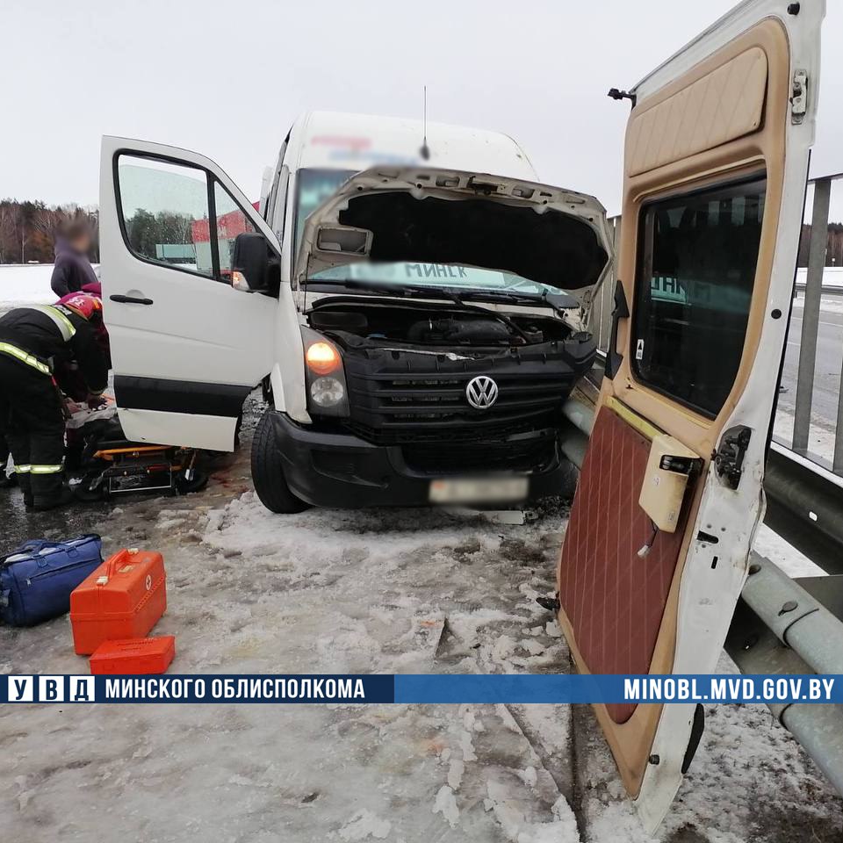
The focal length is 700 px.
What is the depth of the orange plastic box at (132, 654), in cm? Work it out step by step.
Opposite edges: (88, 659), (175, 654)
Physical size: about 34.6 cm
Size in pixels = sqrt((175 - 88)^2 + (659 - 654)^2) = 87 px
Distance from the camera = focal length * physical size / size in pixels = 700 * 34.6 / 87 = 278.4 cm
